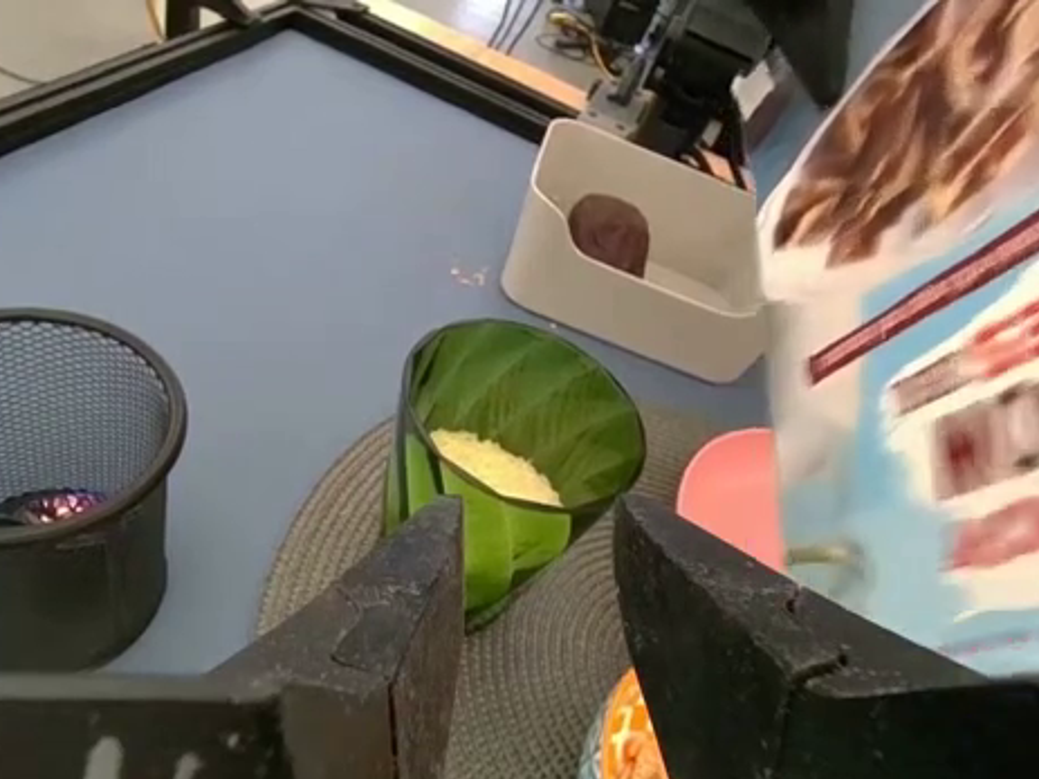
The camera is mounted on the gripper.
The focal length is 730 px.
If the dark red fruit located at (607,232) and the dark mug got mixed up and traded places, where would the dark red fruit located at (607,232) sit relative to the dark mug afterward, right or left?
A) right
B) left
Answer: B) left
Sweeping your eyes right to left across the picture, which one do you see second, the dark mug or the green cup?
A) the green cup
B) the dark mug
Answer: B) the dark mug
Sweeping your gaze down the frame from its upper edge, which would you notice first, the dark red fruit located at (607,232) or the green cup?
A) the green cup
B) the dark red fruit
Answer: B) the dark red fruit
If the picture were flipped upside down, would the green cup be below the dark red fruit located at (607,232)?
A) no
B) yes
Answer: A) no
If the camera's view of one object were obstructed by the other after lining them up, which would be getting obstructed, the dark mug or the dark red fruit located at (607,232)?
A) the dark mug
B) the dark red fruit
Answer: B) the dark red fruit
